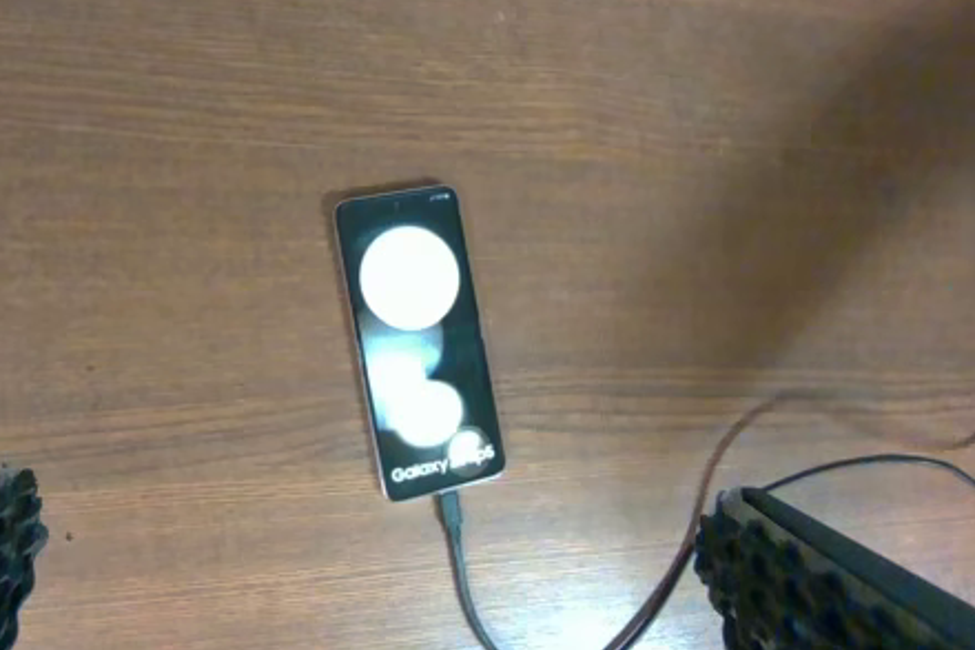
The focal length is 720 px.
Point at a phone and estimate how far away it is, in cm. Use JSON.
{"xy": [433, 411], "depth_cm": 39.6}
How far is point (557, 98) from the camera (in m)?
0.44
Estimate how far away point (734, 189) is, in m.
0.46
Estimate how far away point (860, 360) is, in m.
0.48
